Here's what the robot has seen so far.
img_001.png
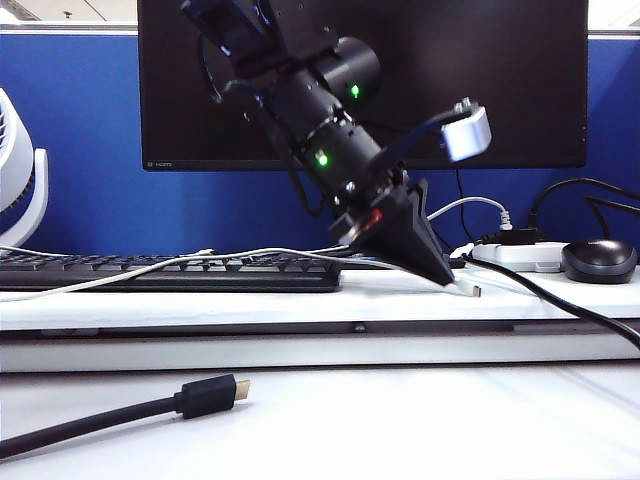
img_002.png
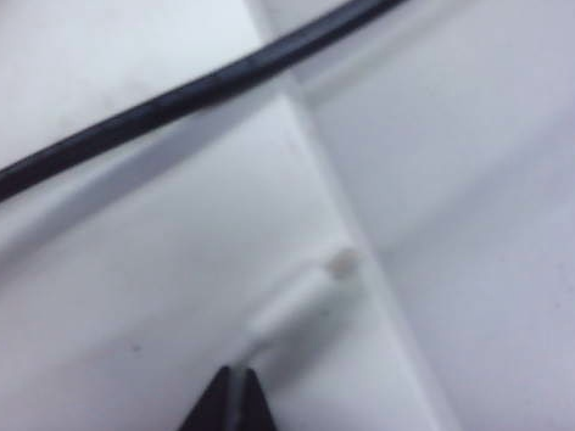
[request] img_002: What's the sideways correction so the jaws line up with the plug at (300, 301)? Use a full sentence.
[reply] The arm's lateral step to align the jaws with the plug at (300, 301) is 0.4 inches to the right.
